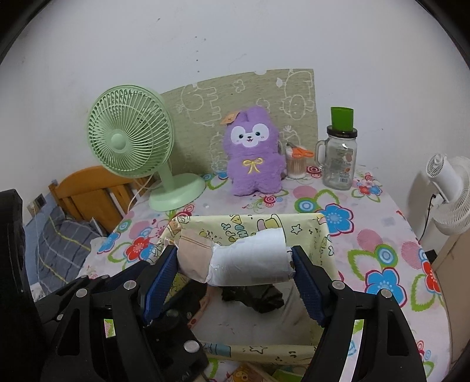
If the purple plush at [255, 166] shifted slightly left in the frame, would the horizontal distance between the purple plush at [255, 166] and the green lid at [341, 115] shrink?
no
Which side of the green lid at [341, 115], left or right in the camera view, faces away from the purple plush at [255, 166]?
right
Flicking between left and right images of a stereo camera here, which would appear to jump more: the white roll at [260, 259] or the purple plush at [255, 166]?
the white roll
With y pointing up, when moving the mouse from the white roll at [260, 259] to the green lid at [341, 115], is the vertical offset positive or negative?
positive
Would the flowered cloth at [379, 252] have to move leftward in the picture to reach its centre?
yes
